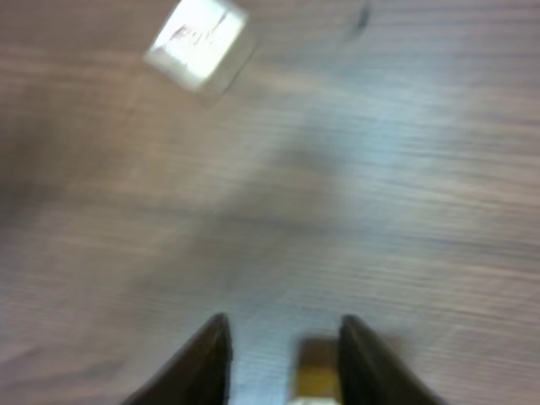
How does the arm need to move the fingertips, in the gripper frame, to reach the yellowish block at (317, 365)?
Right: 18 millimeters, then down: 87 millimeters, then forward: 66 millimeters.
